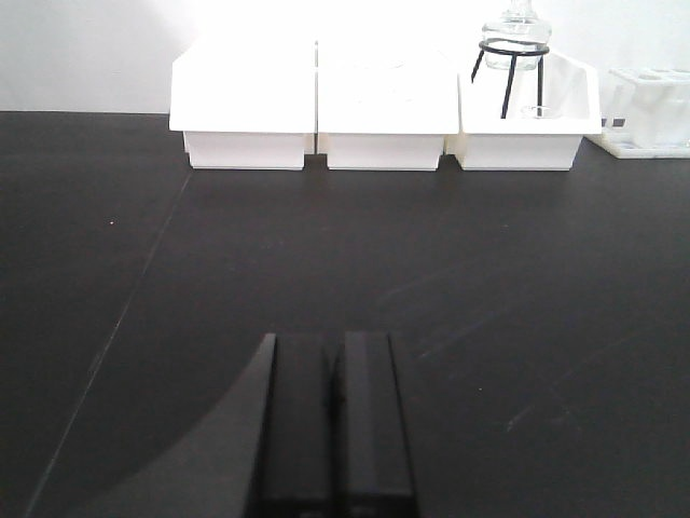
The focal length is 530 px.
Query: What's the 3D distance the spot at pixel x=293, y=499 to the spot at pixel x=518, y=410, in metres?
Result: 0.266 m.
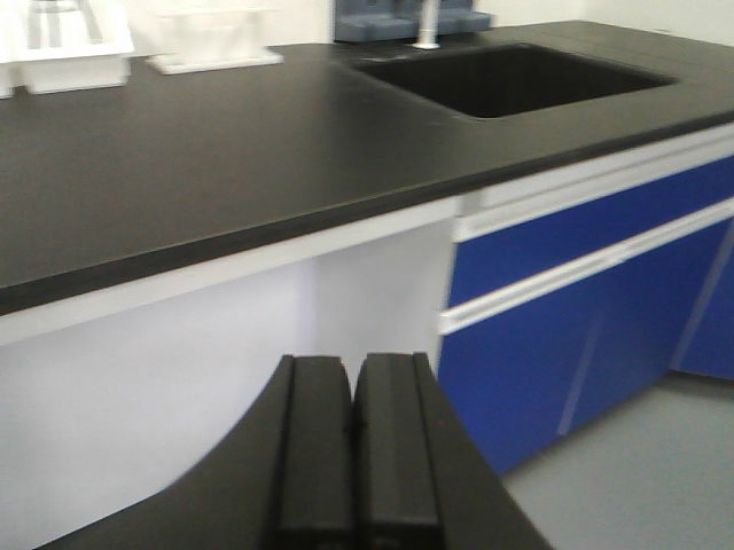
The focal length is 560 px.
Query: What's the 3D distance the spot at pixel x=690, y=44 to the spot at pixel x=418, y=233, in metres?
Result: 1.077 m.
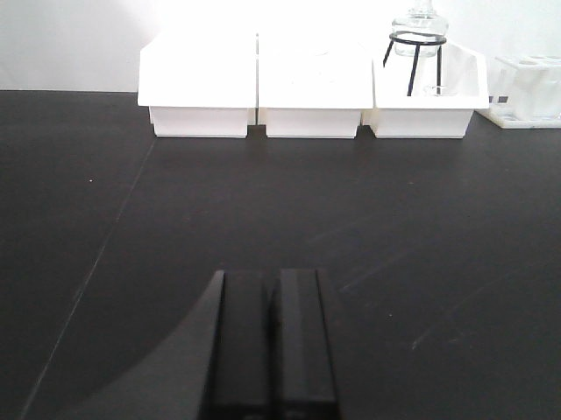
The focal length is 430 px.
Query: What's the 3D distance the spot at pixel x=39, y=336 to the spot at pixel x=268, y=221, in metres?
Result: 0.212 m.
